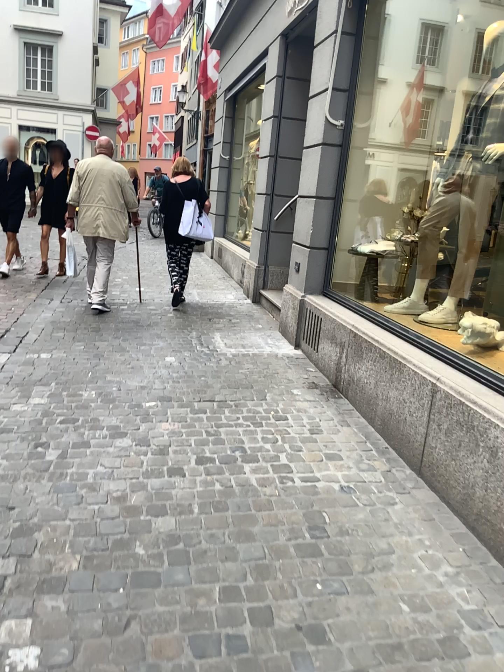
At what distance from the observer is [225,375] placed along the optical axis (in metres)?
4.01

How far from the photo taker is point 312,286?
4.77 meters

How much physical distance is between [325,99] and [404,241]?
1.33 metres

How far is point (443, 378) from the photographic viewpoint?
8.65 feet

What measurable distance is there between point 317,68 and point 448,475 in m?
3.34

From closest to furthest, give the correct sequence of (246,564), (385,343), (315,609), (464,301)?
1. (315,609)
2. (246,564)
3. (385,343)
4. (464,301)

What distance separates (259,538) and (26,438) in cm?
139

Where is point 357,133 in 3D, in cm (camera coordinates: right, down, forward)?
(85, -156, 447)

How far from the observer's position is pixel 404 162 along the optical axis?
4668 mm

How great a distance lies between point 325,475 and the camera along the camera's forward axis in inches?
106

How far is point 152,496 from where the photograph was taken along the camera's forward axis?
2.41m

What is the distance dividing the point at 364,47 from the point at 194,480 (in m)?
3.58

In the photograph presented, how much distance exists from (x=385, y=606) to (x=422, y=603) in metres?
0.13

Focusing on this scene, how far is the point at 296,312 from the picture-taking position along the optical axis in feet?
15.8

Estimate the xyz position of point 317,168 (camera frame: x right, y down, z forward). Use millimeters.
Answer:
(537, -1295, 4492)

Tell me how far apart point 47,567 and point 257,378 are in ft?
7.38

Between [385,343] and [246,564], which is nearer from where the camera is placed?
[246,564]

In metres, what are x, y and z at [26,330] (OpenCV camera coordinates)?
(-1.88, 0.02, 4.67)

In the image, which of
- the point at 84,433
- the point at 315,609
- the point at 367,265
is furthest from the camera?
the point at 367,265

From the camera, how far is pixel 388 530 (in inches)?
90.7

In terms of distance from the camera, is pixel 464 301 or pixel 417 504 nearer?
pixel 417 504

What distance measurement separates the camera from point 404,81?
14.7 ft

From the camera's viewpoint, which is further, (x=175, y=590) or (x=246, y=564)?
(x=246, y=564)
